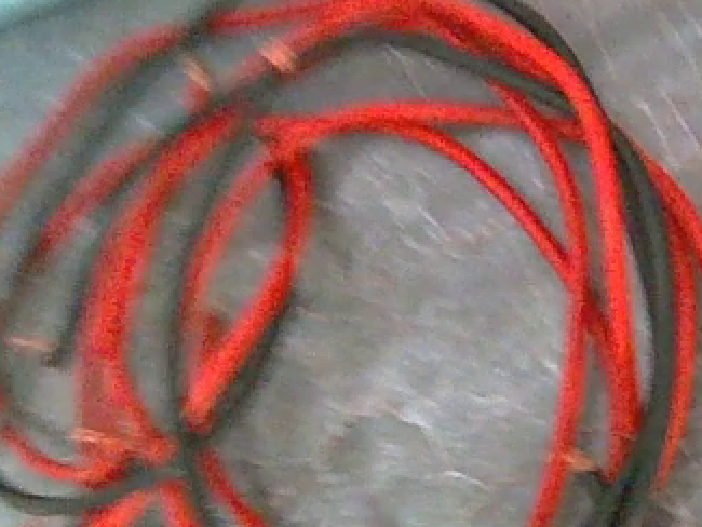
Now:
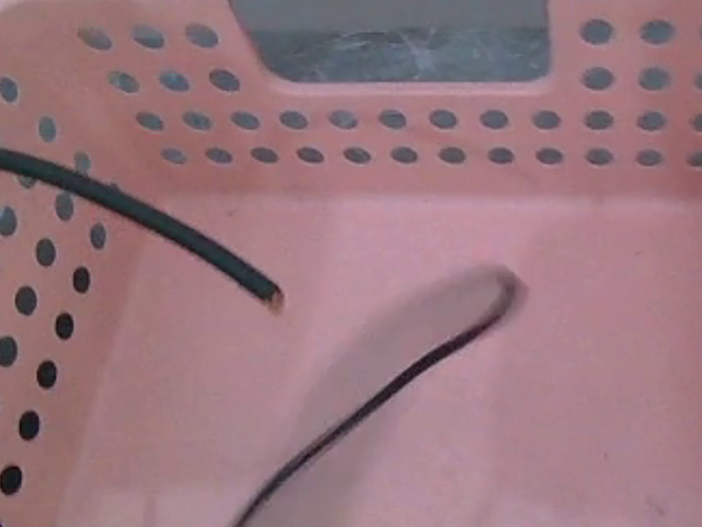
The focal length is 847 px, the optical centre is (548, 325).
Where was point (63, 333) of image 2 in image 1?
out of view
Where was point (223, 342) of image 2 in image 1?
out of view
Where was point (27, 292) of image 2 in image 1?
out of view
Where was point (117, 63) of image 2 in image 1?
out of view
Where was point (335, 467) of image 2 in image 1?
out of view
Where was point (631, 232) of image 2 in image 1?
out of view
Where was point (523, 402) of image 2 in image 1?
out of view
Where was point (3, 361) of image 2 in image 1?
out of view
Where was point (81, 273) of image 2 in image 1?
out of view
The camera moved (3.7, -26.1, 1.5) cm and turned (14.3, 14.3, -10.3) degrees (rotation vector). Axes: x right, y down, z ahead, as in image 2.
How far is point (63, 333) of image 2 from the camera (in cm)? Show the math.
In image 1: out of view, so can't triangulate
Estimated depth: about 24.1 cm
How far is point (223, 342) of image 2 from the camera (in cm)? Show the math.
In image 1: out of view, so can't triangulate
Estimated depth: about 25.3 cm
